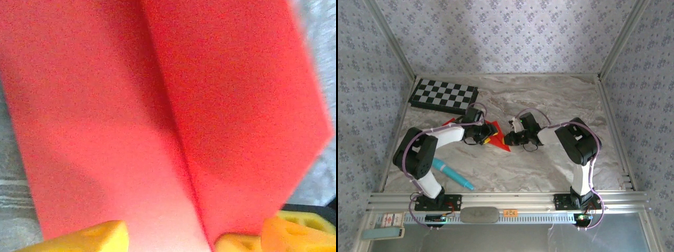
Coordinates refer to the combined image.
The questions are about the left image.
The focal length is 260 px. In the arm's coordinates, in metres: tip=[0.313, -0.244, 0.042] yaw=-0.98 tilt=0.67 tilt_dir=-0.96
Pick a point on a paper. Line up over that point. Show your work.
Paper: at (140, 96)
Where the gripper would land: (155, 197)
Error right in the image ≈ -0.003 m
Error up in the image ≈ 0.045 m
Image right, in the arm's axes = (cos(yaw), sin(yaw)) = (cos(-0.98), sin(-0.98)) = (0.557, -0.830)
Image up, in the arm's axes = (-sin(yaw), cos(yaw)) = (0.830, 0.557)
Move = error right × image right + error up × image up = -0.003 × (0.557, -0.830) + 0.045 × (0.830, 0.557) = (0.036, 0.028) m
Target = tip + move = (0.313, -0.244) + (0.036, 0.028) = (0.349, -0.216) m
Length of the move = √(0.036² + 0.028²) = 0.046 m
Lined up already (within 0.02 m)? 0.046 ≥ 0.02, so no
